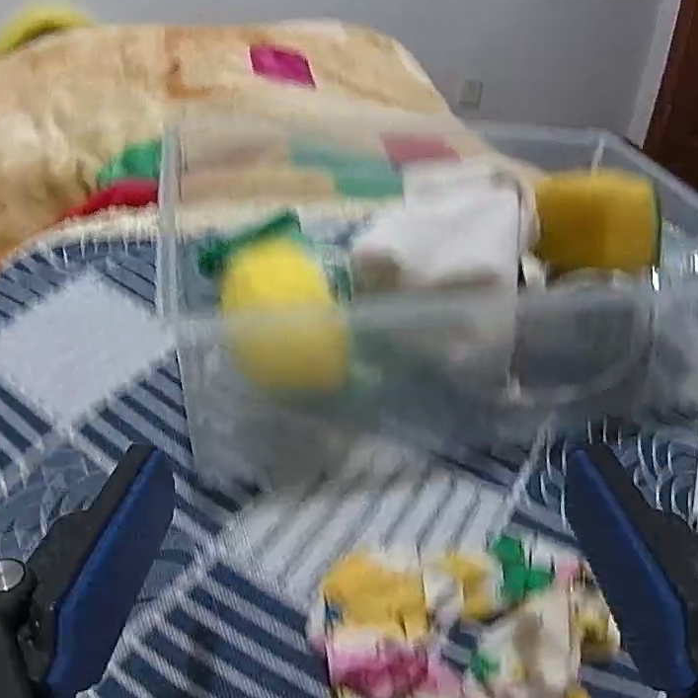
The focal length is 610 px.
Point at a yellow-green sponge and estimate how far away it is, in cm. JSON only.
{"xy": [597, 219], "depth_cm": 20.2}
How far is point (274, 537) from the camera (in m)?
0.182
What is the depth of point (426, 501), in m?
0.203
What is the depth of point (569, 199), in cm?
21.1
